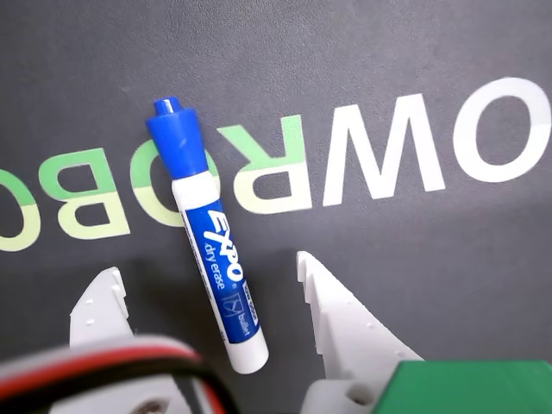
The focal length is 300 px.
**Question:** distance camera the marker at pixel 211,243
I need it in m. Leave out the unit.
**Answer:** 0.12

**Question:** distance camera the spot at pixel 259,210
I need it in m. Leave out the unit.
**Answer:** 0.13

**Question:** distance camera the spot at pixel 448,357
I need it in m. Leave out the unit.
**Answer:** 0.15

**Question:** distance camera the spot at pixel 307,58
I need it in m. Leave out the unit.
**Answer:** 0.11

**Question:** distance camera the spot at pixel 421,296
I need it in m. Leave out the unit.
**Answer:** 0.14

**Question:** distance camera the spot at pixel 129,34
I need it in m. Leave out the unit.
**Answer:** 0.11

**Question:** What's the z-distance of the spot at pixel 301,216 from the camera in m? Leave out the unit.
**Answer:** 0.13

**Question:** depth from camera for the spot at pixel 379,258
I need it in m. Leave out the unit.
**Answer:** 0.14

